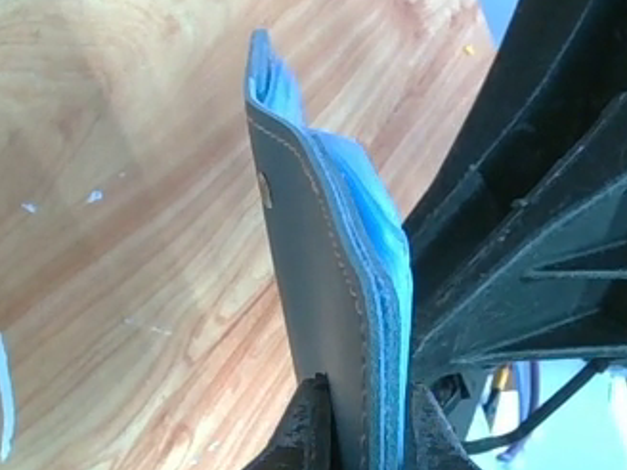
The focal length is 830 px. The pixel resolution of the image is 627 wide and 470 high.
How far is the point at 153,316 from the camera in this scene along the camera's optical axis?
0.277 m

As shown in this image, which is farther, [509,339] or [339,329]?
[509,339]

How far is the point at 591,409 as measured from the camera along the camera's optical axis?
72.3 centimetres

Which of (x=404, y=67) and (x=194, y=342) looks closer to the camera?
(x=194, y=342)

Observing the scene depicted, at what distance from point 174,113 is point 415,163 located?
21.5 centimetres

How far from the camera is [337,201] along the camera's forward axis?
0.377 ft

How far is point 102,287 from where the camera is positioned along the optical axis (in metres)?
0.261

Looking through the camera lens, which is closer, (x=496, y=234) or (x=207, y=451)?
(x=496, y=234)

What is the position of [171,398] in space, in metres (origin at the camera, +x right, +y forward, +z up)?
(-0.047, 0.276, -0.055)

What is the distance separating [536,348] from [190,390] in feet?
0.427

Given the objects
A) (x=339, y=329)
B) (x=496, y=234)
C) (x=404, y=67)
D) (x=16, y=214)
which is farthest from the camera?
(x=404, y=67)

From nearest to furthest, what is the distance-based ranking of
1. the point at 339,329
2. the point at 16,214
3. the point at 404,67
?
1. the point at 339,329
2. the point at 16,214
3. the point at 404,67

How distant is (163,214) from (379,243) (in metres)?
0.192

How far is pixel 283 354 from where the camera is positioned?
33.6 cm

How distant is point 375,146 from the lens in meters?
0.451

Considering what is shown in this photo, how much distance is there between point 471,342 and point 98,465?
12.1 cm

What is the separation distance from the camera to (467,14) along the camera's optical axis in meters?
0.634

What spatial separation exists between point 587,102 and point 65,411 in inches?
6.53

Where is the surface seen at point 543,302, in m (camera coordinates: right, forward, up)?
(0.057, 0.200, -0.017)

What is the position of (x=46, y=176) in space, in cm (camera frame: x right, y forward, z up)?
(-7.8, 25.2, 1.7)

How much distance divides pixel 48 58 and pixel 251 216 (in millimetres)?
104

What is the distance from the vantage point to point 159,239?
0.943 ft

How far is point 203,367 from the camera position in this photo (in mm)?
293
